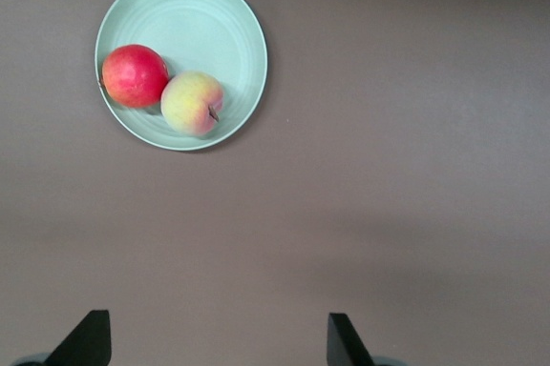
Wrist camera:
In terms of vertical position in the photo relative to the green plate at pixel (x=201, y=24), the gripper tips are further down.
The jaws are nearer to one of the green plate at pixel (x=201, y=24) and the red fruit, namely the red fruit.
